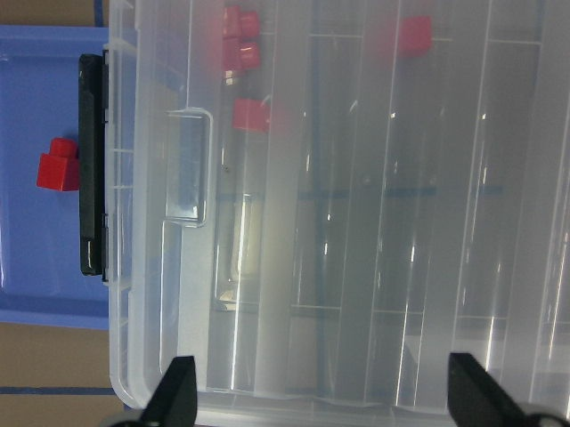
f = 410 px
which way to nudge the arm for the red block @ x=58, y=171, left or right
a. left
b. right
a
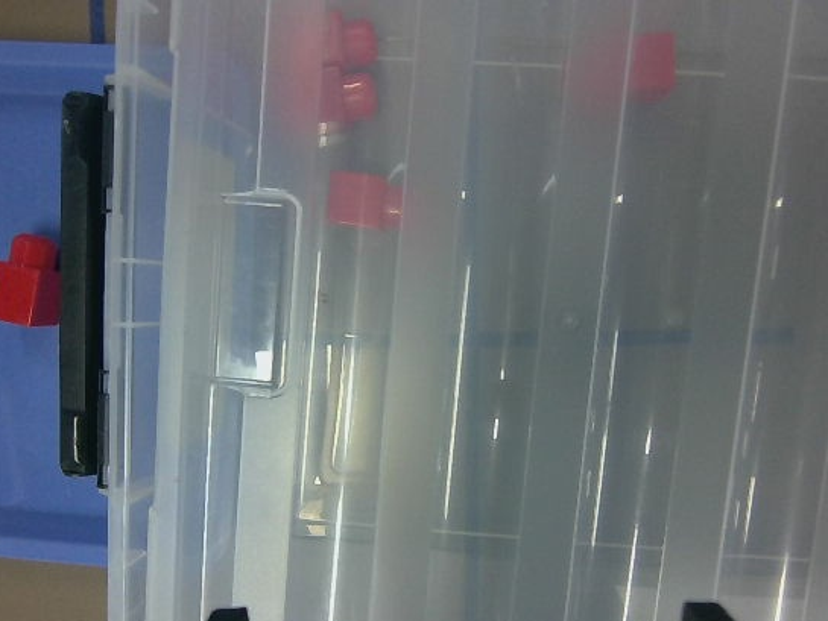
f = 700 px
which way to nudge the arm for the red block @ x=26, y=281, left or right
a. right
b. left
b
